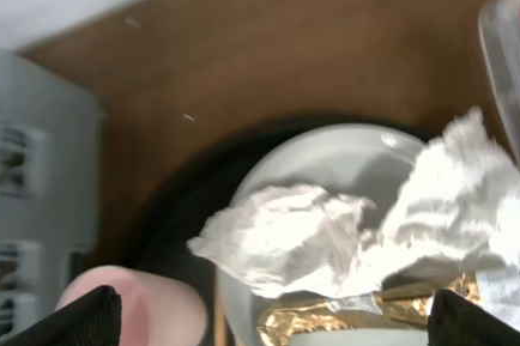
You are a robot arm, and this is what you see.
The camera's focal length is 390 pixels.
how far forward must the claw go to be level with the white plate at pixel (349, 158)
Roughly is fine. The white plate at pixel (349, 158) is 20 cm ahead.
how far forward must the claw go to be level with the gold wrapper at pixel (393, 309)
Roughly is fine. The gold wrapper at pixel (393, 309) is 10 cm ahead.
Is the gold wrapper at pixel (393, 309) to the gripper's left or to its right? The answer is right.
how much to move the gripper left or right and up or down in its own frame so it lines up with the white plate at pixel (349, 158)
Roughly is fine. To line the gripper up with the white plate at pixel (349, 158) in its own frame, it should move 6 cm to the right and 5 cm down.
